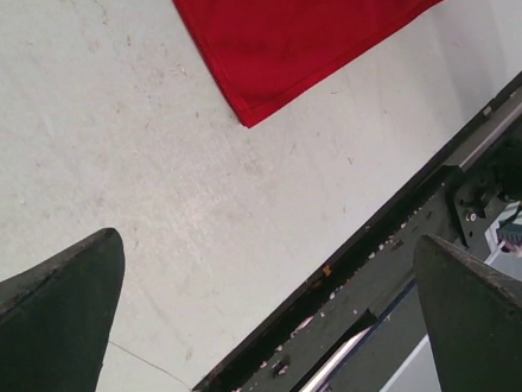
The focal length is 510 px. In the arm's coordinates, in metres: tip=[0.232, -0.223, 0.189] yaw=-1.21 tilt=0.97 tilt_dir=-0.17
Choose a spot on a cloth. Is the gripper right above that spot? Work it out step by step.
Cloth: at (284, 16)
Going straight down, the gripper lands at: (82, 192)
Gap right in the picture: about 0.145 m
Gap up in the picture: about 0.118 m
Picture right, in the arm's axes = (cos(yaw), sin(yaw)) = (cos(-1.21), sin(-1.21)) = (0.353, -0.936)
Picture up, in the arm's axes = (-sin(yaw), cos(yaw)) = (0.936, 0.353)
Move = gap right * picture right + gap up * picture up = 0.145 * (0.353, -0.936) + 0.118 * (0.936, 0.353) = (0.162, -0.094) m
Target = tip + move = (0.232, -0.223) + (0.162, -0.094) = (0.394, -0.317) m
Distance to move = sqrt(0.162^2 + (-0.094)^2) = 0.187 m
Lined up (within 0.02 m)? 0.187 >= 0.02, so no
